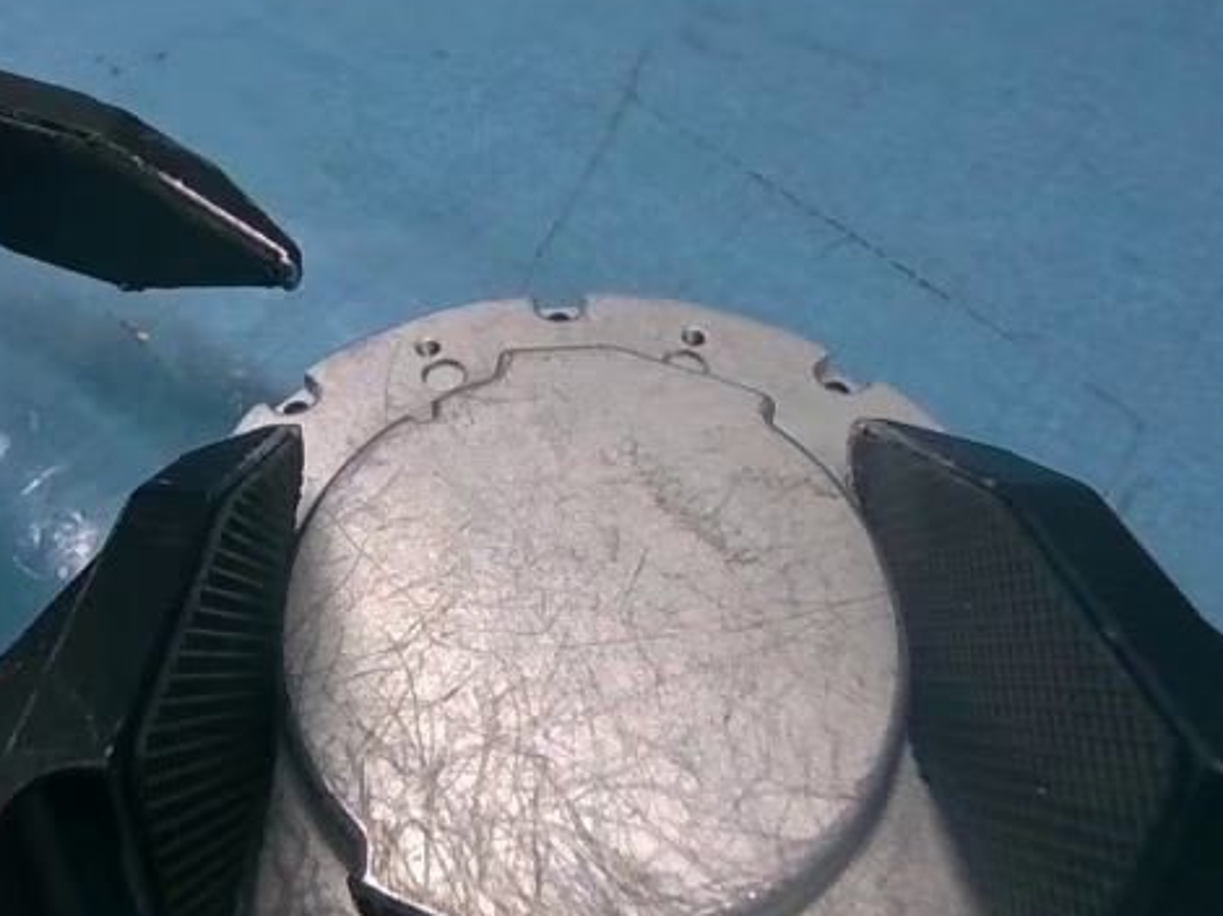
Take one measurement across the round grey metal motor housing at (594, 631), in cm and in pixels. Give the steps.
True size ≈ 5.3 cm
Endpoints: (288, 633), (900, 630)
Size in pixels = √((900 - 288)² + (633 - 630)²) = 612 px
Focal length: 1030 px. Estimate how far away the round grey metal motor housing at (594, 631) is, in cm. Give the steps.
Distance = focal length · true size / size in pixels = 1030 · 5.3 / 612 = 8.9 cm
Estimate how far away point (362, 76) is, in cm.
22.5
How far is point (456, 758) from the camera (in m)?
0.082
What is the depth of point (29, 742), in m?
0.061
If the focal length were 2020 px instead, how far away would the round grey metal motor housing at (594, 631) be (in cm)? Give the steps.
Distance = focal length · true size / size in pixels = 2020 · 5.3 / 612 = 17.5 cm
